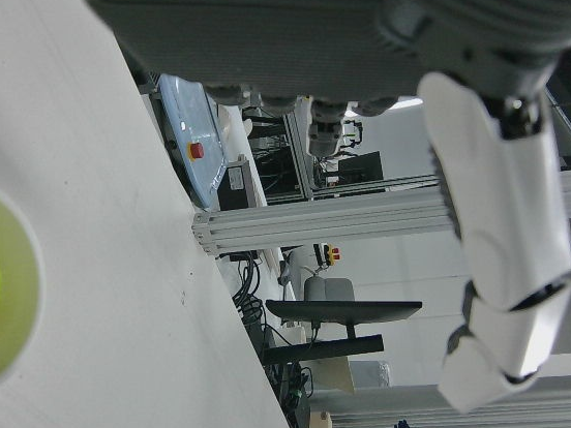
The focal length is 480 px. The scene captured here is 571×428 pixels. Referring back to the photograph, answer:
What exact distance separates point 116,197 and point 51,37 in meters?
0.16

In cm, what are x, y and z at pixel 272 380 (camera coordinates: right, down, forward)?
(-3.2, 41.7, 119.4)

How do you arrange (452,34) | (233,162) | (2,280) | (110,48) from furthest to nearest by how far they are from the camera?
(233,162), (110,48), (2,280), (452,34)

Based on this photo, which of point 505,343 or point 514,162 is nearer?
point 514,162

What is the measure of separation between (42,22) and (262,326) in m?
0.97

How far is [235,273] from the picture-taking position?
3.623ft

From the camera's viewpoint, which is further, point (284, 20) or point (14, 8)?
point (14, 8)

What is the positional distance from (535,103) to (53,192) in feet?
1.32

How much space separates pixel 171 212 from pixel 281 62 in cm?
56.6

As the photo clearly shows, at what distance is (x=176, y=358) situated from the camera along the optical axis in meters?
0.60

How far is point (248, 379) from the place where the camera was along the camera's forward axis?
0.90 metres

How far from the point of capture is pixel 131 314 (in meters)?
0.51

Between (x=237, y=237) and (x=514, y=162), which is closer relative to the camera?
(x=514, y=162)

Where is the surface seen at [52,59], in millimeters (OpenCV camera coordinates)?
(-207, -137, 421)

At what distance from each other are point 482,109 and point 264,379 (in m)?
1.00

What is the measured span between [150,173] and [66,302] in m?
0.23

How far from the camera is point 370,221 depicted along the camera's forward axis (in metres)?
0.65

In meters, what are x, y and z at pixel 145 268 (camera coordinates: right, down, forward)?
(-0.160, 0.062, 0.546)

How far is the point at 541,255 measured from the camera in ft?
0.29

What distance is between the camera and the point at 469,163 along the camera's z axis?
0.09 meters

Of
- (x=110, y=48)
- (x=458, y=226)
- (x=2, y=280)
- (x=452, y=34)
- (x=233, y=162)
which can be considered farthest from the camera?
(x=233, y=162)

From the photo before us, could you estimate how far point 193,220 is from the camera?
27.48 inches

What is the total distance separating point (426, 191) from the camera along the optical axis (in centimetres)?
63.4
